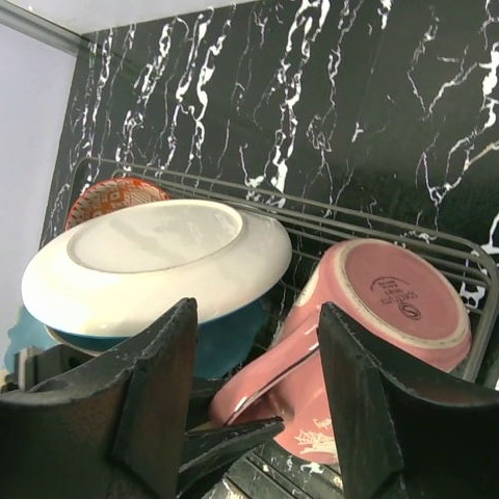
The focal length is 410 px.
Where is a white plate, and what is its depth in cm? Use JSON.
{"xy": [112, 272], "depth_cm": 25.4}
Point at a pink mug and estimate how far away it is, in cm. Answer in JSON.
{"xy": [375, 280], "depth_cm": 20.7}
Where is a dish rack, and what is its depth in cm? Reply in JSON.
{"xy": [315, 224], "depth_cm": 36.3}
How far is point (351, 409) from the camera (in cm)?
9.5
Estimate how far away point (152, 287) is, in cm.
24.3
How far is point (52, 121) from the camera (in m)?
0.73
